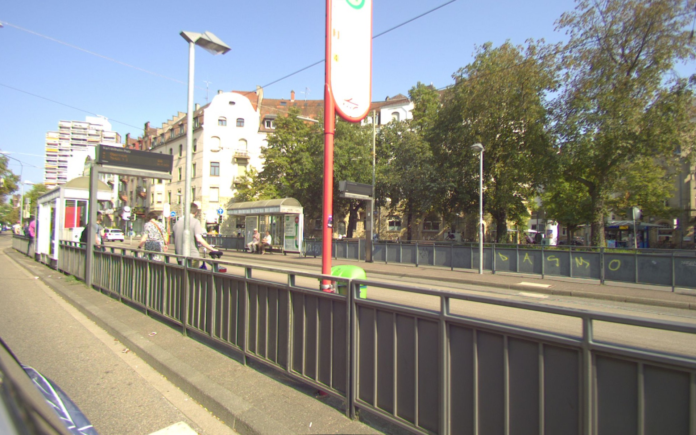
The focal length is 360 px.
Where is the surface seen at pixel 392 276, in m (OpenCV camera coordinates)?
(1.61, 1.90, 11.67)

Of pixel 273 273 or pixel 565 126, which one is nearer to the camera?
pixel 273 273

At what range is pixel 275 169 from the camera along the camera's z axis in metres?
34.1

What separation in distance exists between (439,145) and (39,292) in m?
20.6

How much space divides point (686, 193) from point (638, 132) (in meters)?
49.8

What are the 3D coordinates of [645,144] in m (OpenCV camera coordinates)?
(12.07, -2.77, 14.42)

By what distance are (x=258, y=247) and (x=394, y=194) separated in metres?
14.7

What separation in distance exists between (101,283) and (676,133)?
1998cm

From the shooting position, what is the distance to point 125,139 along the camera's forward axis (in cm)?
7474

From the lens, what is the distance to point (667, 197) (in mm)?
41901

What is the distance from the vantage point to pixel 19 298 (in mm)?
7379

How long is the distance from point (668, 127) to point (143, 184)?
72103 mm

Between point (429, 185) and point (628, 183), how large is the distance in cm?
956

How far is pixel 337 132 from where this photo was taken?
2902mm

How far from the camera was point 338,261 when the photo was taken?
16.1 m

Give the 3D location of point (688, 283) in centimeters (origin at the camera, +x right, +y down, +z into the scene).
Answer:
(789, 150, 825)

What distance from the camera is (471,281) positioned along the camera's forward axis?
9.98 metres

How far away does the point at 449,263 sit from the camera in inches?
494

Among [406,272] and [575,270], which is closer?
[575,270]

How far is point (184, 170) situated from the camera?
4.89 metres

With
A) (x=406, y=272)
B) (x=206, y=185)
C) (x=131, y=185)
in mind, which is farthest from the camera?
(x=131, y=185)

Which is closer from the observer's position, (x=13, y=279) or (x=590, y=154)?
(x=13, y=279)

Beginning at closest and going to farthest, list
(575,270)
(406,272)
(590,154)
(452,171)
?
(575,270), (406,272), (590,154), (452,171)
